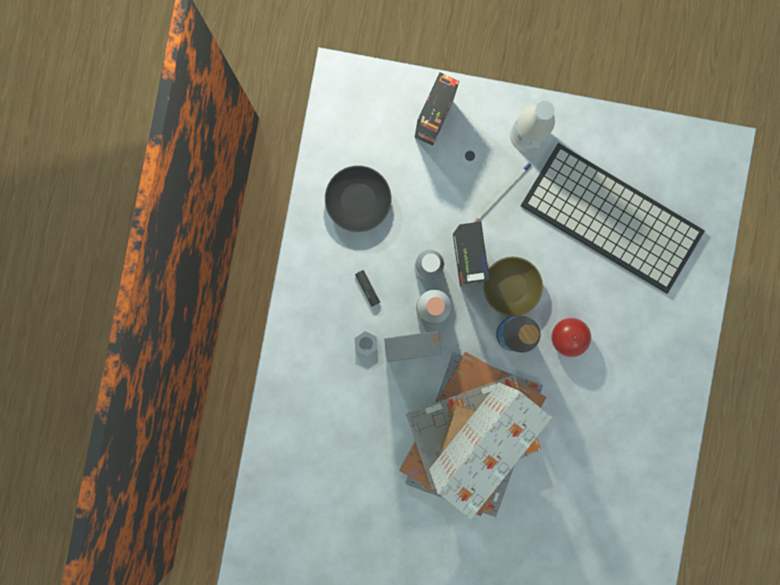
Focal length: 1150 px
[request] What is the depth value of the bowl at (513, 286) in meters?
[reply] Approximately 2.03 m.
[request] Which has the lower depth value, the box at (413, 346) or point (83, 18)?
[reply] The box at (413, 346) is nearer.
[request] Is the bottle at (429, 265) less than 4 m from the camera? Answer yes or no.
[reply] yes
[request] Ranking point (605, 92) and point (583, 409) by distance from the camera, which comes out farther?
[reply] I'd go with point (605, 92).
